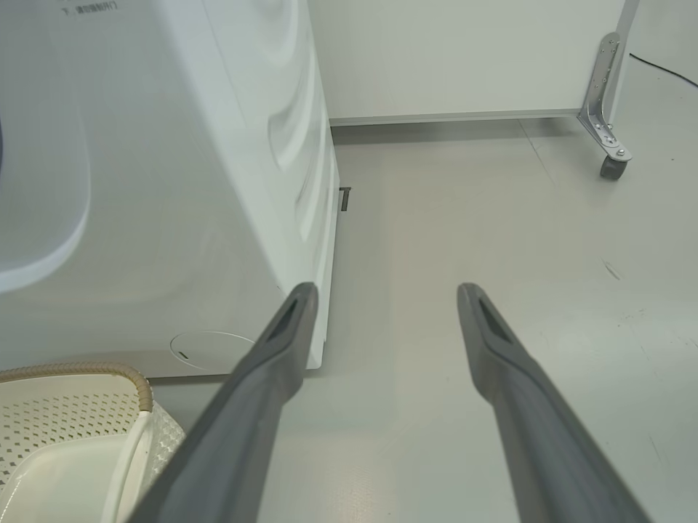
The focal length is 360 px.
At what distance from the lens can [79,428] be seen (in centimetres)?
41.6

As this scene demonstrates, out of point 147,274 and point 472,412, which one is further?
point 472,412

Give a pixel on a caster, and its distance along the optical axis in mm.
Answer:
[611,168], 660 mm

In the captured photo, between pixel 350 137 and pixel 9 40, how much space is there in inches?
28.62

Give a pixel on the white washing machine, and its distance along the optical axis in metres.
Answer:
(198, 182), 0.234 metres

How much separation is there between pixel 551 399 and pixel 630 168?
86.5 centimetres

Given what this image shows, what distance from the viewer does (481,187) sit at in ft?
2.293

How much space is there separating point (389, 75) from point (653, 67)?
91.3 cm

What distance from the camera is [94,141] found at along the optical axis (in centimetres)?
21.1

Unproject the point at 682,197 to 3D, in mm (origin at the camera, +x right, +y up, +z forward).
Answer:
(630, 120, 622)

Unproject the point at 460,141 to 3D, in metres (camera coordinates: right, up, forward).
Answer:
(0.258, 0.281, 0.813)

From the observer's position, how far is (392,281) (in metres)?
0.562

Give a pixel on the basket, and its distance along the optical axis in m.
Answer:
[52,373], 0.358 m

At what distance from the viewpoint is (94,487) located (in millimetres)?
402

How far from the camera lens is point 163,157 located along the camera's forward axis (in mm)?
220

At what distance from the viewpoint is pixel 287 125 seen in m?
0.340

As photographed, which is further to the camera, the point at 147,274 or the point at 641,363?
the point at 641,363

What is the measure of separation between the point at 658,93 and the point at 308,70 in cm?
102.2

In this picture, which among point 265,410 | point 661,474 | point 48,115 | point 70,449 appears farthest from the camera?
point 70,449

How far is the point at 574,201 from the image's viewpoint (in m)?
0.648
